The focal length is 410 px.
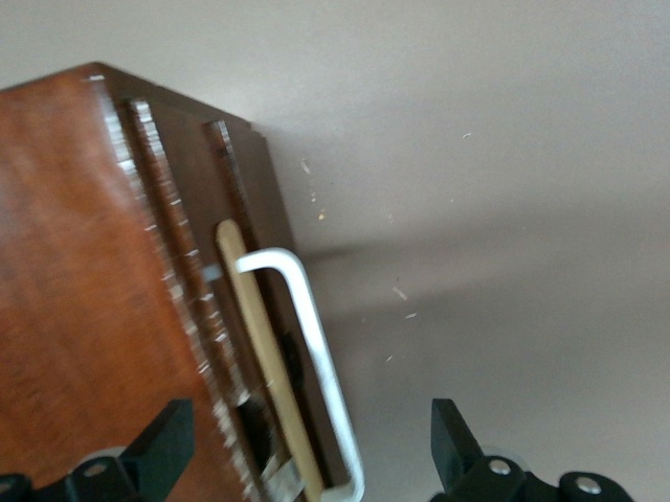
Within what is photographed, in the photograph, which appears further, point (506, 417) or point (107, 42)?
point (506, 417)

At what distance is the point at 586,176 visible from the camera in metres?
0.347

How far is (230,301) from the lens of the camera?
0.199 meters

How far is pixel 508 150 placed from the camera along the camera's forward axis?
13.58 inches

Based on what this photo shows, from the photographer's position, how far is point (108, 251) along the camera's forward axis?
160 mm

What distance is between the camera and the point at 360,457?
419 millimetres

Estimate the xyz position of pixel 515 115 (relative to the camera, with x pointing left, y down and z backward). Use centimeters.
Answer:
(-14.9, -11.8, -33.9)

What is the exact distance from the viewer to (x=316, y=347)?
0.721ft

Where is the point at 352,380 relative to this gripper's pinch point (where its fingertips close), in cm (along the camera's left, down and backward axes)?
(-2.4, 6.1, -23.6)

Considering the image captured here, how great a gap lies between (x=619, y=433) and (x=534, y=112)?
0.325 metres

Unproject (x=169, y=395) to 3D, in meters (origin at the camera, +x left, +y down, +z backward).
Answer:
(0.072, 0.060, -0.173)

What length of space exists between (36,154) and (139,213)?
1.75 inches

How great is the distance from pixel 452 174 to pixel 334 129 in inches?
4.31

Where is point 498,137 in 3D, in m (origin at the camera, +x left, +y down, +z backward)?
(-0.136, -0.100, -0.343)

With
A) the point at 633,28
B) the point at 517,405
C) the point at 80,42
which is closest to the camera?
the point at 633,28

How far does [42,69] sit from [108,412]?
326mm

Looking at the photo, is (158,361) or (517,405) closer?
(158,361)

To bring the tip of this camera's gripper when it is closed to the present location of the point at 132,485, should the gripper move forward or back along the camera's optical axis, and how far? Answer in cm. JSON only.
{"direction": "back", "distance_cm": 6.3}

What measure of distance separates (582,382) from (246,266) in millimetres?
355

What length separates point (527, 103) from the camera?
33.6cm

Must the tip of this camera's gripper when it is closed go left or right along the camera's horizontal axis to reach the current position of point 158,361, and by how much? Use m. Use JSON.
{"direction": "left", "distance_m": 0.065}

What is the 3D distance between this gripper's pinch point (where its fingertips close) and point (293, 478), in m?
0.075

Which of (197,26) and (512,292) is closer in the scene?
(197,26)

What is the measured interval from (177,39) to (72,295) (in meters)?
0.264

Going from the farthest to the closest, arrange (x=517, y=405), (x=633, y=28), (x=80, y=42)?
(x=517, y=405)
(x=80, y=42)
(x=633, y=28)

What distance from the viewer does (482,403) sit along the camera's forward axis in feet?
1.311

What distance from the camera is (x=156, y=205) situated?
0.530ft
